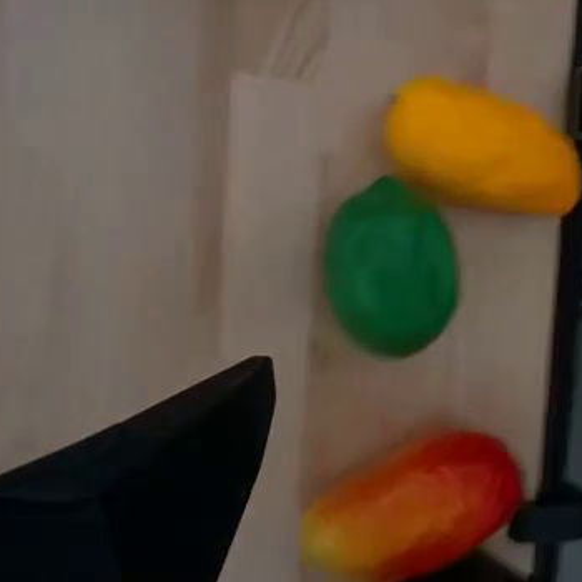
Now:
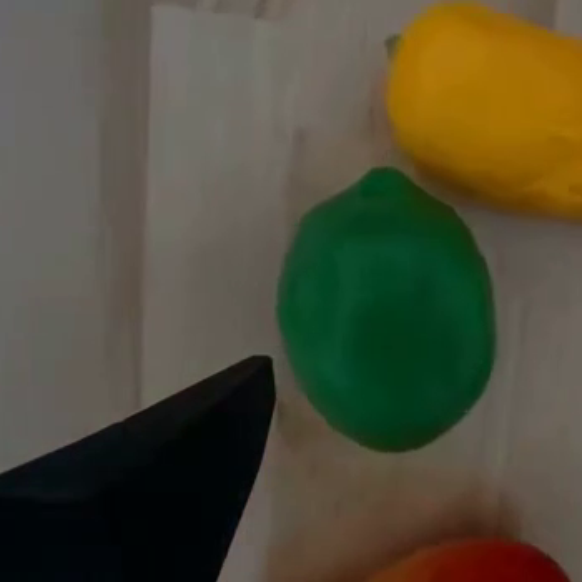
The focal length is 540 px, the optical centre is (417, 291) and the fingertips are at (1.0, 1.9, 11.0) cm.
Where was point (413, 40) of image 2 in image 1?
[403, 100]
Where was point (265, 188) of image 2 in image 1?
[302, 192]
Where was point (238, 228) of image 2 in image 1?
[286, 217]
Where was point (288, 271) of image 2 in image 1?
[331, 238]
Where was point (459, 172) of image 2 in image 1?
[436, 177]
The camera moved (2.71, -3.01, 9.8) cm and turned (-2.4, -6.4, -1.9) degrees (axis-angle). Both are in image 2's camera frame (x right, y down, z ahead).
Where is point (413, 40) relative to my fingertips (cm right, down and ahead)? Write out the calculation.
In image 1: (403, 100)
Lens distortion: small
Corrected for the turn = (403, 100) rotated by (2.4, 6.4, 1.9) degrees = (471, 74)
Disparity in x = 471 − 413 = 58 px
Pixels from centre = 471 − 417 = 54 px
Depth = (focal length × move right − pixels from centre × move ahead) / disparity = (540 × 2.71 − 54 × 9.8) / 58 = (1463.4 − 529.2) / 58 = 934.2 / 58 = 16.1 cm
Right of the camera = (x − centre x) × depth / focal length = (413 − 417) × 16.1 / 540 = -0.1 cm
Down from the camera = (y − centre y) × depth / focal length = (40 − 291) × 16.1 / 540 = -7.5 cm
From the fingertips = (right, down, depth) − fingertips = (-0.1, -7.5, 16.1) − (1.0, 1.9, 11.0) = (-1.1, -9.4, 5.1) cm
Between the fingers? no
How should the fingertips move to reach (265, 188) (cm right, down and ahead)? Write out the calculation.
In image 1: (302, 192)
Lens distortion: small
Corrected for the turn = (302, 192) rotated by (2.4, 6.4, 1.9) degrees = (367, 168)
Disparity in x = 367 − 265 = 102 px
Pixels from centre = 367 − 417 = -50 px
Depth = (focal length × move right − pixels from centre × move ahead) / disparity = (540 × 2.71 − (-50) × 9.8) / 102 = (1463.4 − (-490)) / 102 = 1953.4 / 102 = 19.2 cm
Right of the camera = (x − centre x) × depth / focal length = (265 − 417) × 19.2 / 540 = -5.4 cm
Down from the camera = (y − centre y) × depth / focal length = (188 − 291) × 19.2 / 540 = -3.7 cm
From the fingertips = (right, down, depth) − fingertips = (-5.4, -3.7, 19.2) − (1.0, 1.9, 11.0) = (-6.4, -5.6, 8.2) cm
Between the fingers? no
